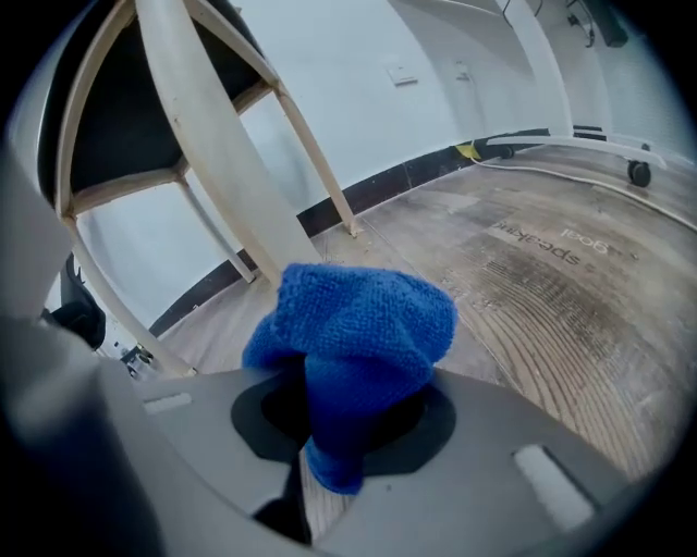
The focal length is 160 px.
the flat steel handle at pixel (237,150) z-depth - Not in frame.
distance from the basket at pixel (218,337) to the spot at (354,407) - Not found.
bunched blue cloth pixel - (354,321)
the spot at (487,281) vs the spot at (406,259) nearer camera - The spot at (487,281).
